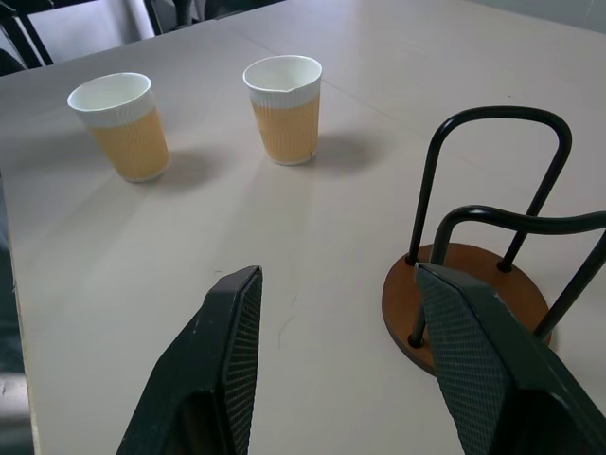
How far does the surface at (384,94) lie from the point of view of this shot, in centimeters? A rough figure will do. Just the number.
45
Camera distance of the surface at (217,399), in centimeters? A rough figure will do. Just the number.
6
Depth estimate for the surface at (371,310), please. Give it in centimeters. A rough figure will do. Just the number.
24
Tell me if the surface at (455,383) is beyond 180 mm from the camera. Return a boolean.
False
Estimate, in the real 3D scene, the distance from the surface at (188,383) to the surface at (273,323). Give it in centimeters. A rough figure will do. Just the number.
19
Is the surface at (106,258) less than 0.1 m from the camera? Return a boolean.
False
